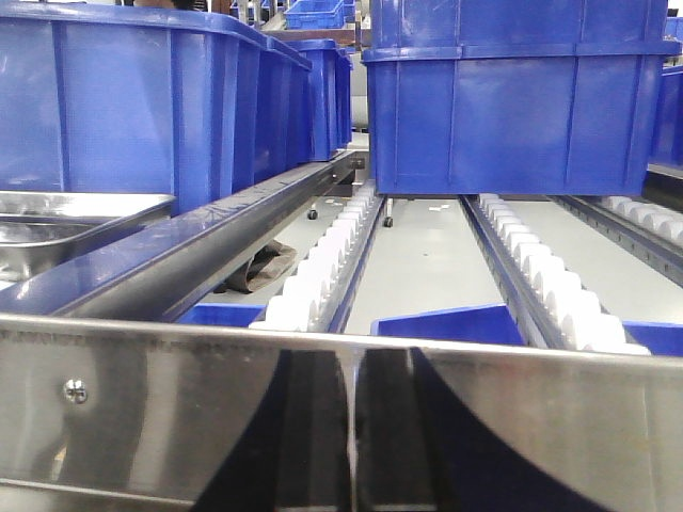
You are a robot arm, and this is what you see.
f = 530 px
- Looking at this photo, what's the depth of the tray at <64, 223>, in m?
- Roughly 0.425m from the viewpoint.
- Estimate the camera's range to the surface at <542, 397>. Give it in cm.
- Approximately 17.4cm.
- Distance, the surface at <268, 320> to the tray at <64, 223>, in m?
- Best guess: 0.259m.
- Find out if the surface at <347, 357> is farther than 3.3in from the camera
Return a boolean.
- True
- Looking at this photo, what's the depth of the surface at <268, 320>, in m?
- I'd estimate 0.254m.
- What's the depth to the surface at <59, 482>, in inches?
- 7.1in, roughly.
